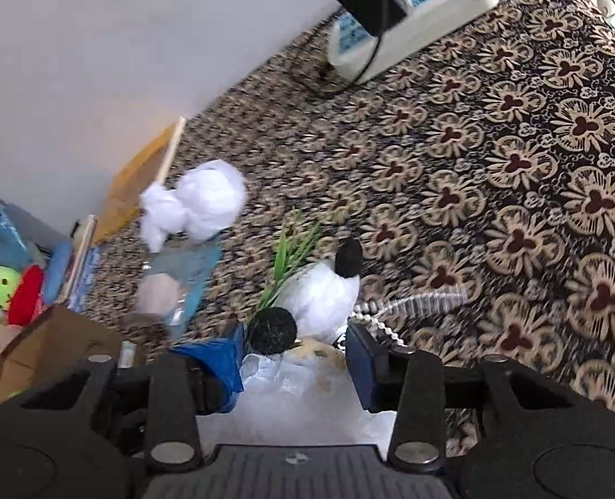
[INFO] true distance the blue plastic bag near (176, 286) to the surface at (20, 255): 0.897 m.
[INFO] the blue plastic bag near (176, 286) z distance from camera: 0.398 m.
[INFO] the surface at (20, 255) z distance from camera: 0.979 m.
[INFO] the surface at (438, 288) camera distance: 0.219 m.
[INFO] deeper of the surface at (388, 68) and the surface at (107, 142): The surface at (107, 142).
[INFO] farther from lens, the surface at (67, 397) or the surface at (44, 127): The surface at (44, 127).
[INFO] the surface at (72, 109) camera distance: 0.667 m.
[INFO] range the surface at (438, 288) to the surface at (72, 109): 0.740 m.
